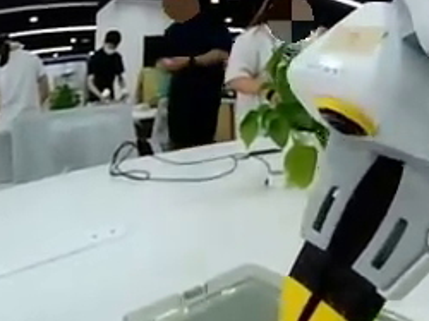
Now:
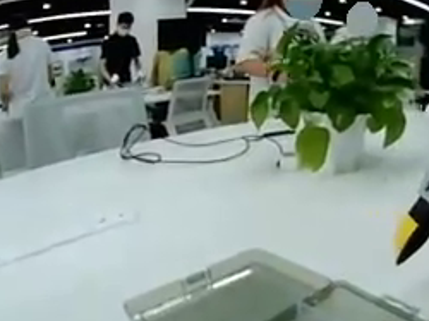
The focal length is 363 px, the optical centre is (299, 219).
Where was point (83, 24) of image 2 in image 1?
[68, 39]
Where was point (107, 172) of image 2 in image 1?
[96, 188]
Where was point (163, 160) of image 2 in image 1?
[152, 177]
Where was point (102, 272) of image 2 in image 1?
[97, 286]
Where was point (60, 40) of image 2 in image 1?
[47, 54]
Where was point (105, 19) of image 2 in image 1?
[91, 35]
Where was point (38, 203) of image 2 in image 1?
[28, 217]
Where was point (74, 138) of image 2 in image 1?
[61, 153]
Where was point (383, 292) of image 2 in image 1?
hidden
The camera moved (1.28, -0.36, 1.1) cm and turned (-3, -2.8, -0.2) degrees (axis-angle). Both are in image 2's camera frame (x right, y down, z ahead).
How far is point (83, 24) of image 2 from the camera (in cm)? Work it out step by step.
Same point in image 1: (68, 39)
Lens distortion: too large to triangulate
Estimated depth ≈ 472.3 cm
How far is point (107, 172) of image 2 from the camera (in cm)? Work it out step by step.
Same point in image 1: (96, 188)
Lens distortion: too large to triangulate
Estimated depth ≈ 78.6 cm
